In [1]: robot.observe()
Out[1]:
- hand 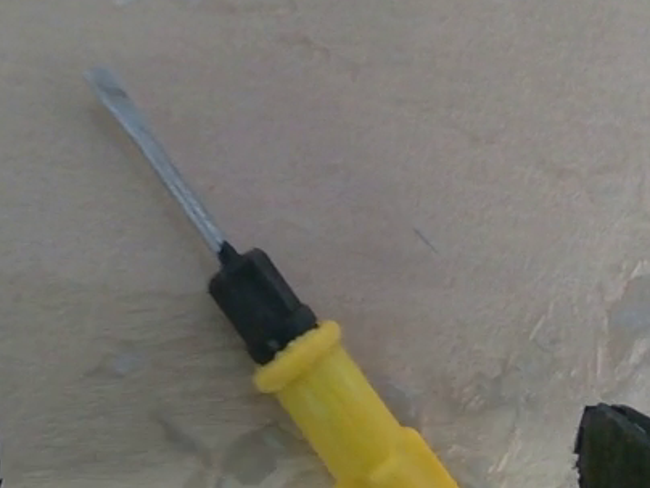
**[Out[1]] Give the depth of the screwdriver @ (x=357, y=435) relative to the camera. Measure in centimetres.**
About 11.5 cm from the camera.

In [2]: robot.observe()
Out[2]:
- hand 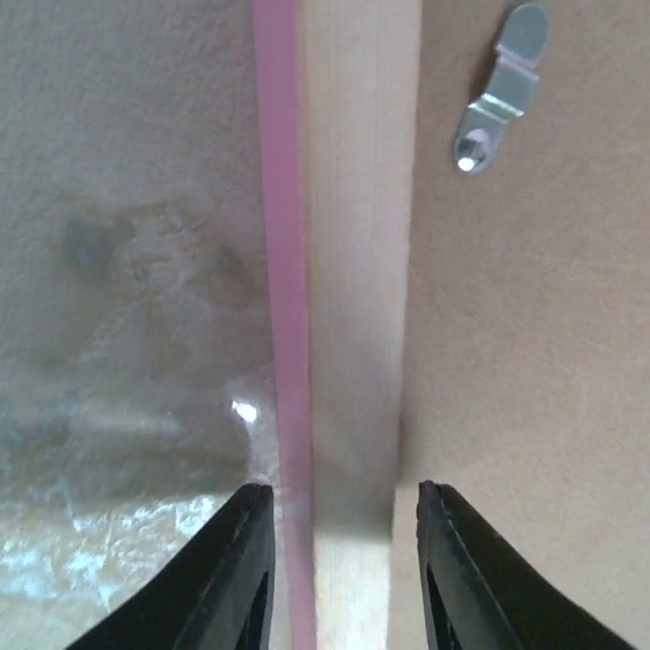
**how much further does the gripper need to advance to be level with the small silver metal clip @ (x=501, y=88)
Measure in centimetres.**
Looks like 1.7 cm.

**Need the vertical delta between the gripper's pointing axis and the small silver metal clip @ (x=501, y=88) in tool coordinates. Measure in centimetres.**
You need 7.0 cm up.

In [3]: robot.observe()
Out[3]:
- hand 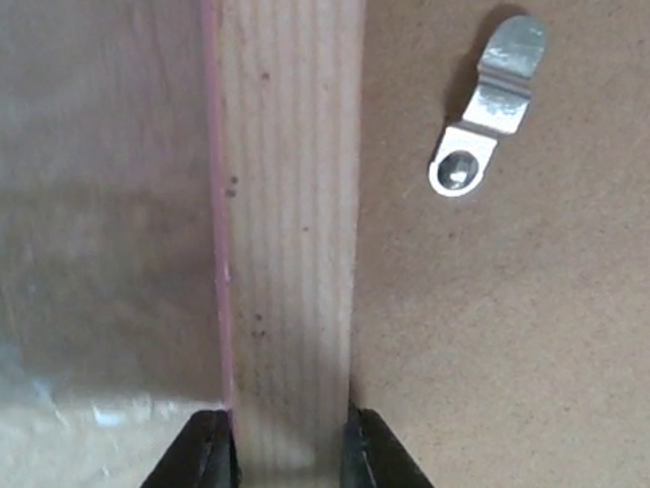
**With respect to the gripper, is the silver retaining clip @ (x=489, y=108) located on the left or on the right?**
Easy: right.

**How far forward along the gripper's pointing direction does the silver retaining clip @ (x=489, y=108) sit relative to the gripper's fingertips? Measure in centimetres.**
Around 1.0 cm forward.

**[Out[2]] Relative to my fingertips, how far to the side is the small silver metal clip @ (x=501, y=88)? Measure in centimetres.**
Estimate: 2.3 cm to the right.

